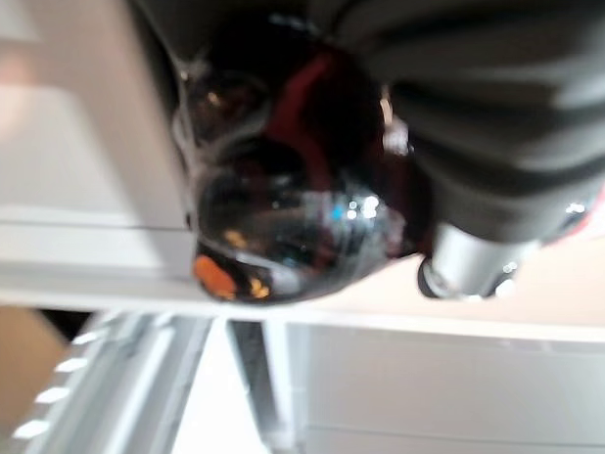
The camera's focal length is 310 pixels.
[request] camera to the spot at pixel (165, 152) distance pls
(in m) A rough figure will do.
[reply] It's roughly 0.16 m from the lens.
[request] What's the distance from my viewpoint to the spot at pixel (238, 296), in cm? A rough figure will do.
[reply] 8 cm or so.
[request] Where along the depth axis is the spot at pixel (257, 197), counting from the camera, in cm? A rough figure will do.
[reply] Around 8 cm.
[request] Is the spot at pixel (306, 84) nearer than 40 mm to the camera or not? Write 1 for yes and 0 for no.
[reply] 0
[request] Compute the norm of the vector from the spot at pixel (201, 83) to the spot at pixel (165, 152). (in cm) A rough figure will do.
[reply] About 10 cm.
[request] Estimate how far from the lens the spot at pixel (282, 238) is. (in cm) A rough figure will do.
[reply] Looks like 8 cm.
